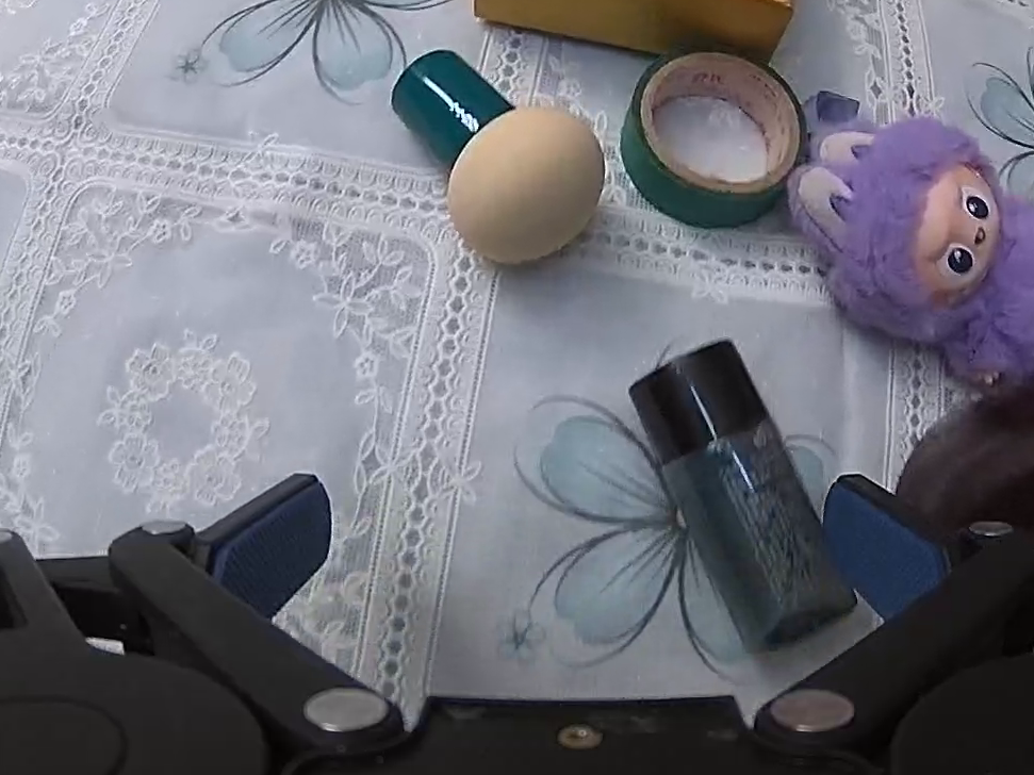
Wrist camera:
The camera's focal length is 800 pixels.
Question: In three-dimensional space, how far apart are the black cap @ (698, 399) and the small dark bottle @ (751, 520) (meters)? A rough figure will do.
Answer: About 0.03 meters.

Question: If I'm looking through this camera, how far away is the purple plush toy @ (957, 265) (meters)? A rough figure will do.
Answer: Around 0.18 meters.

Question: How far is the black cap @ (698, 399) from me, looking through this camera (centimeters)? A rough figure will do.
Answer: 17 centimeters or so.

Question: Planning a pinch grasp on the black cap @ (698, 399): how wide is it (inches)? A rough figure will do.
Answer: Probably around 1 inch.

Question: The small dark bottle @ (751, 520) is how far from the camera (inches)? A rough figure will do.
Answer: 6 inches or so.

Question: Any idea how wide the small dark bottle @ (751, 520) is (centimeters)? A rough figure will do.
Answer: 3 centimeters wide.

